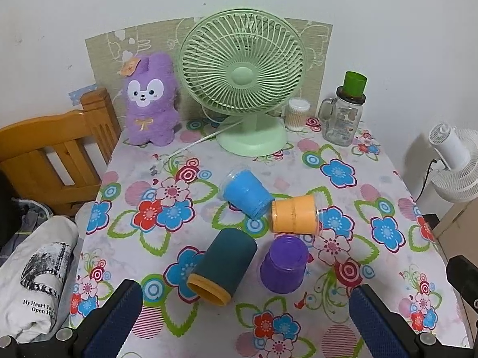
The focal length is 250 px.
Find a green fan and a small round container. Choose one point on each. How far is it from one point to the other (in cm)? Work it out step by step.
Green fan: pixel (240, 59), depth ≈ 34.1 cm
Small round container: pixel (285, 260), depth ≈ 32.1 cm
Gap across the image ≈ 31.1 cm
Depth gap = 34.1 - 32.1 = 2.0 cm
Total distance = sqrt(gap across the image^2 + depth gap^2) = sqrt(31.1^2 + 2.0^2) = 31.2 cm
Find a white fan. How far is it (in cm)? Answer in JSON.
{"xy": [451, 145], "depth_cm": 56.8}
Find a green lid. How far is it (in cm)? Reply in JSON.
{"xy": [355, 81], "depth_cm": 46.5}
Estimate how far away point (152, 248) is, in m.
0.414
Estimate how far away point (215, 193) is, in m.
0.492
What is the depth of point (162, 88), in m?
0.496
